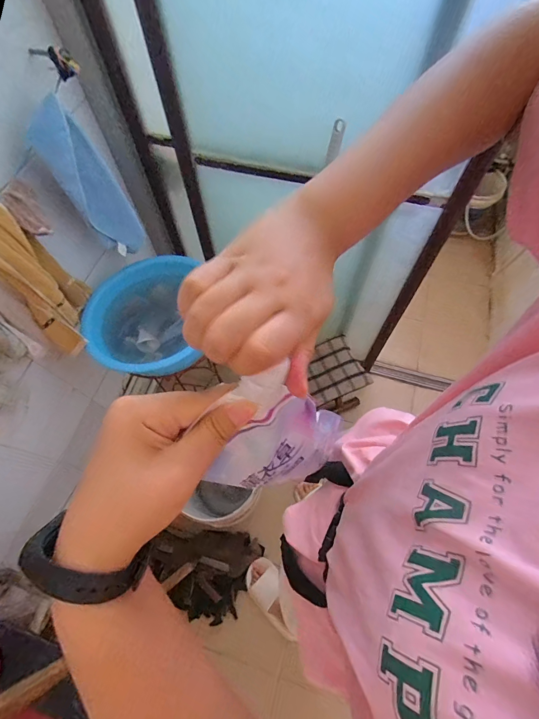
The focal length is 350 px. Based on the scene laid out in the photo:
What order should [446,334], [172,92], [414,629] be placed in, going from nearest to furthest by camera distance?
1. [414,629]
2. [172,92]
3. [446,334]

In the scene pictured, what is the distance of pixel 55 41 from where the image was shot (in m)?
0.695

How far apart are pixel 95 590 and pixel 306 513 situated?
1.132ft

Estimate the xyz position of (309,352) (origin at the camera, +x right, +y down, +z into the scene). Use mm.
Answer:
(24, -4, 213)

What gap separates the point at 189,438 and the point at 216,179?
2.820 feet

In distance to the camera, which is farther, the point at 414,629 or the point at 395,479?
the point at 395,479

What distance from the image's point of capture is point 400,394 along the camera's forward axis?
1444mm

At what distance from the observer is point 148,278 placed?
3.121ft

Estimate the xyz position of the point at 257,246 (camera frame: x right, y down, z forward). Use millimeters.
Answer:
(-7, -68, 208)

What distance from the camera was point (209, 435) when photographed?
0.666ft

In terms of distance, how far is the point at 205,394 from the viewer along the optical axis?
210mm

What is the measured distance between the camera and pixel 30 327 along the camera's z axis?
0.748 metres

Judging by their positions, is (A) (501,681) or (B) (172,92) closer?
(A) (501,681)

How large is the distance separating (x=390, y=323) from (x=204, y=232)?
0.699m

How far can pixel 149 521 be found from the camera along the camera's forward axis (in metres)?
0.184

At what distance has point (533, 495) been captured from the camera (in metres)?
0.173

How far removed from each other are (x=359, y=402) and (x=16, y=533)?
1.185 metres

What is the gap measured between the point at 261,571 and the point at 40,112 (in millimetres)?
1352

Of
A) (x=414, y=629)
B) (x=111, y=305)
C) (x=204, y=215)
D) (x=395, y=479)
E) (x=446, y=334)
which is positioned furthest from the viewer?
(x=446, y=334)

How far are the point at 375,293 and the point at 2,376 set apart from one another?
1.009 m

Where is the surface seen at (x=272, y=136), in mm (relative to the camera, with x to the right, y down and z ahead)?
(6, -475, 741)

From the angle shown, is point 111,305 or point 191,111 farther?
point 111,305

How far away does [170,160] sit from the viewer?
2.931ft
